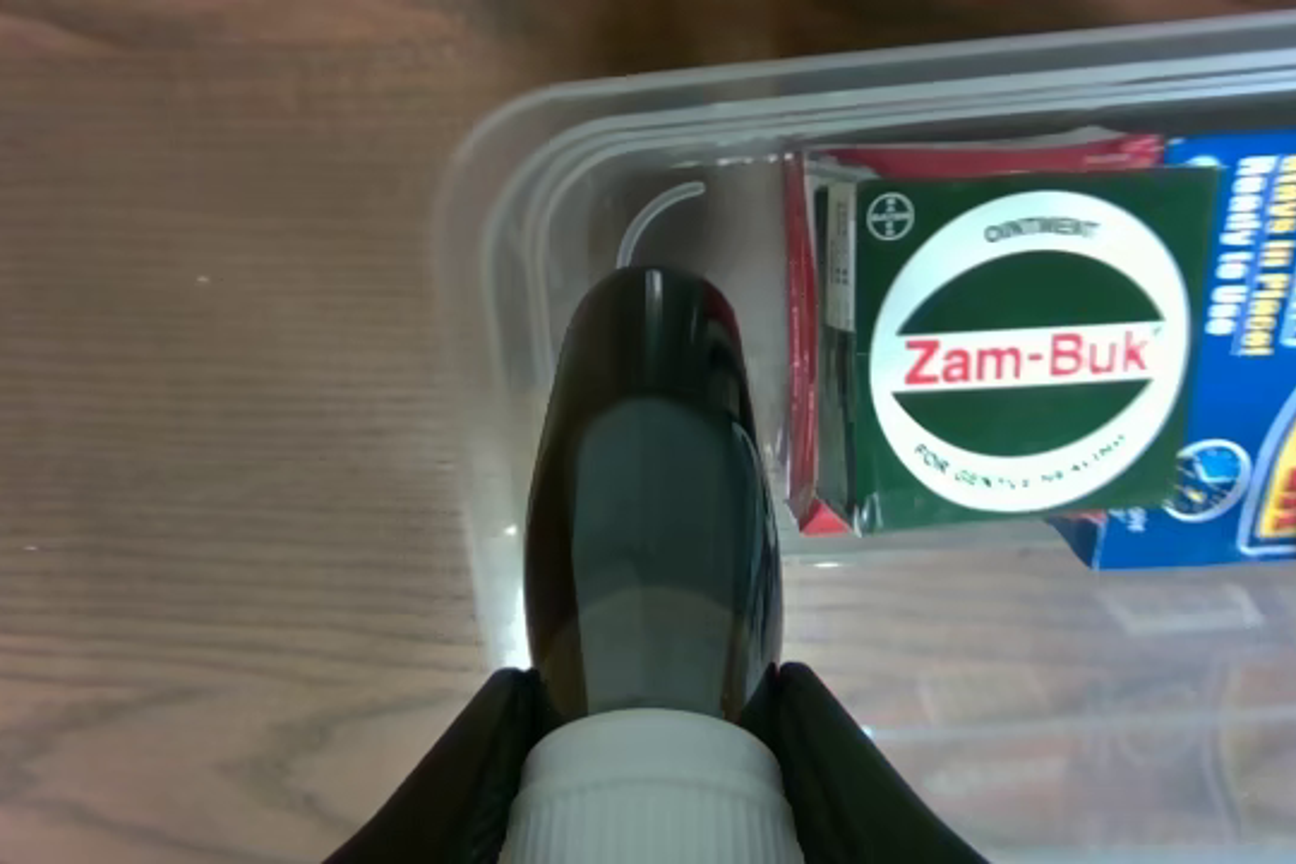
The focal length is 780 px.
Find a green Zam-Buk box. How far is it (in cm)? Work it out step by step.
Position in the image: (1014, 284)
Edge pixels: (821, 358), (1190, 343)
Apparent size = √((1190 - 821)² + (358 - 343)²) = 369 px
Physical size ≈ 6.3 cm
Distance = focal length · physical size / apparent size = 780 · 6.3 / 369 = 13.3 cm
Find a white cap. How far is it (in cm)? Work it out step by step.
Position in the image: (651, 783)
Edge pixels: (521, 787), (781, 787)
Apparent size = 781 - 521 = 260 px
Physical size ≈ 2.5 cm
Distance = focal length · physical size / apparent size = 780 · 2.5 / 260 = 7.5 cm
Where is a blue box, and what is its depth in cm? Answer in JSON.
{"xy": [1294, 332], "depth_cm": 16.6}
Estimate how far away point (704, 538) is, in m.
0.094
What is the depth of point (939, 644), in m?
0.232
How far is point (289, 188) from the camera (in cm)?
19.1
